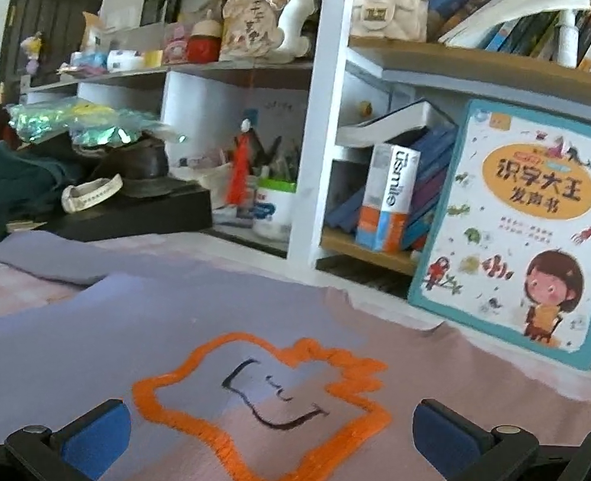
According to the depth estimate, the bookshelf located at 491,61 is 18.9 inches from the camera.
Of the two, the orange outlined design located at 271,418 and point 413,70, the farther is point 413,70.
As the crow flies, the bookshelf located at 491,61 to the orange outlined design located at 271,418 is 18.9 inches.
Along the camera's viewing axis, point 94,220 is 23.0 inches out.
